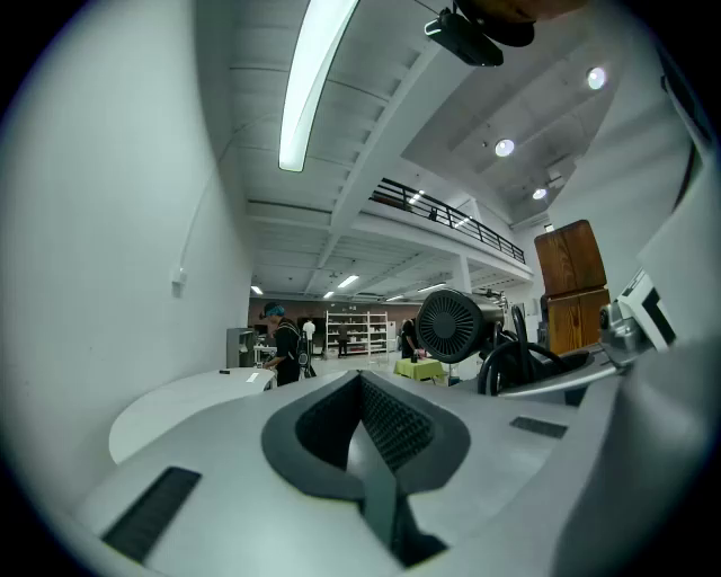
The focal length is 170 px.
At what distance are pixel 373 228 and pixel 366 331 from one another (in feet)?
13.012

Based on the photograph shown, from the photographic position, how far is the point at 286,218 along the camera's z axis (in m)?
1.939

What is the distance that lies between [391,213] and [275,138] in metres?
1.712

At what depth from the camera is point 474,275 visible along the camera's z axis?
4491 millimetres

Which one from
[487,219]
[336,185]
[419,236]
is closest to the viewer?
[336,185]

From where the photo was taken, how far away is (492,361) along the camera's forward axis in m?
0.109

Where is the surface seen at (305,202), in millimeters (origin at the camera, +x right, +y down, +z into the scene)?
(-642, -1062, 1914)

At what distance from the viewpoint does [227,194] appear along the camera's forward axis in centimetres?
115.0

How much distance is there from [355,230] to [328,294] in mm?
3055

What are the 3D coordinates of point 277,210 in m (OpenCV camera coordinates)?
(-1.002, -0.982, 1.904)

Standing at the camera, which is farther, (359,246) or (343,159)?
(359,246)

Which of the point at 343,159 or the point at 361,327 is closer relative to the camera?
the point at 343,159

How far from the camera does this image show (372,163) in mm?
1202

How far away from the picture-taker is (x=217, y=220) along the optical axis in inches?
43.08

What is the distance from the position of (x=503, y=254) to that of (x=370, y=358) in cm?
494.4

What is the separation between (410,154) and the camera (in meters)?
3.289

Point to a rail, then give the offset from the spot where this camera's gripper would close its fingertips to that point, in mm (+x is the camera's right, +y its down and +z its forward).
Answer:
[451,216], offset (2097, -1701, 3350)

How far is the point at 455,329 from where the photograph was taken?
13.4 centimetres
